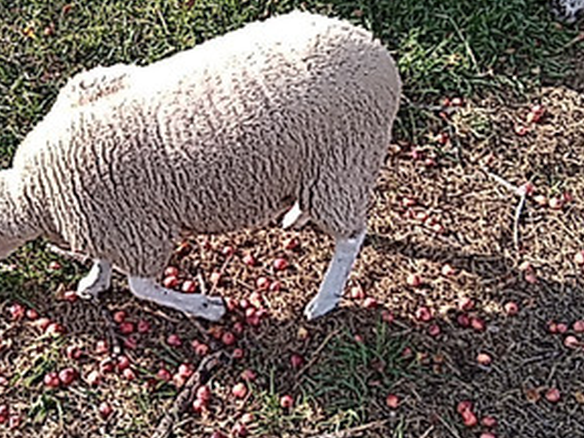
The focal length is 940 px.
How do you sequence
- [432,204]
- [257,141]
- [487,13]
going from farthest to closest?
[487,13]
[432,204]
[257,141]

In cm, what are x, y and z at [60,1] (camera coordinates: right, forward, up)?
(-124, 492, 117)

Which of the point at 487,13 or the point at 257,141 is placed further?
the point at 487,13

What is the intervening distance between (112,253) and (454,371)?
1318 mm

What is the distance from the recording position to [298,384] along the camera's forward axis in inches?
133

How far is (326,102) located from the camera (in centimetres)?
303

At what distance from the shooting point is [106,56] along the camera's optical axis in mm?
4637

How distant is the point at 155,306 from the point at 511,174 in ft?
5.88

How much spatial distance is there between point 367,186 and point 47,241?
1.21m

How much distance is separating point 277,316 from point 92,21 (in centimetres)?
211

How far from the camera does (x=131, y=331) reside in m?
3.47

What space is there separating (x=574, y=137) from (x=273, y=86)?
2.14 meters

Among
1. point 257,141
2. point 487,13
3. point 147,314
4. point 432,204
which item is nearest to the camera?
point 257,141

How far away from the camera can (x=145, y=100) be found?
303 centimetres

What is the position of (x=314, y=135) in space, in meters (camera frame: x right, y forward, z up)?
(0.07, 3.04, 0.27)

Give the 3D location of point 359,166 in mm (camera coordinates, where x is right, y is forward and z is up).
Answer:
(217, 3180, 176)

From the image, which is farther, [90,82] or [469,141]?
[469,141]

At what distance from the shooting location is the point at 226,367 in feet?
11.2

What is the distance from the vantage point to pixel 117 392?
3.28 m

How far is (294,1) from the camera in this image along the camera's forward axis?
516 centimetres

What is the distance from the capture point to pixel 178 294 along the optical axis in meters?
3.40

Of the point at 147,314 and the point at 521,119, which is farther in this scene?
the point at 521,119

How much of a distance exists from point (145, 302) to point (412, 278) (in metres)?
1.06
